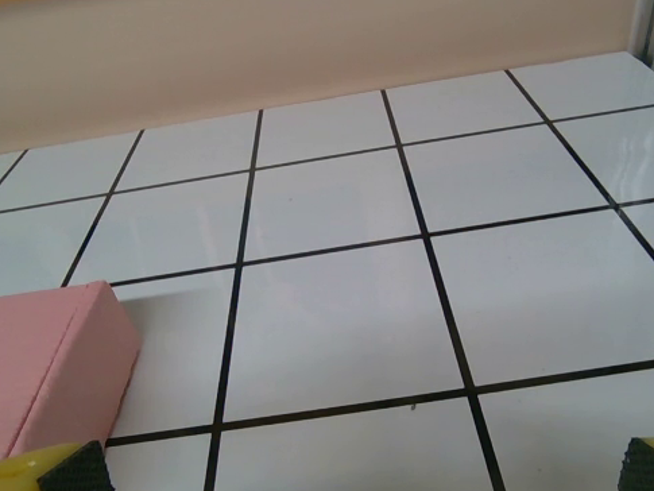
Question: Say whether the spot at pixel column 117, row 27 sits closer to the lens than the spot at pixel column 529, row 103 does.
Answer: no

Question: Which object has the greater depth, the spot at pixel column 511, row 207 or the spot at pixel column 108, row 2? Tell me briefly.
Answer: Farther: the spot at pixel column 108, row 2

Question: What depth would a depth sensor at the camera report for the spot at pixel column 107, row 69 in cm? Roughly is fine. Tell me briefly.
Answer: I'd estimate 46 centimeters.

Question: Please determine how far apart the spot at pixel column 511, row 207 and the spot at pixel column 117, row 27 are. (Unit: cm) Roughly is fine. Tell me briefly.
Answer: Roughly 34 centimeters.

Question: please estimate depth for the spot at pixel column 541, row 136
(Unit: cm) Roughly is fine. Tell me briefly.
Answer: The spot at pixel column 541, row 136 sits about 34 centimeters away.

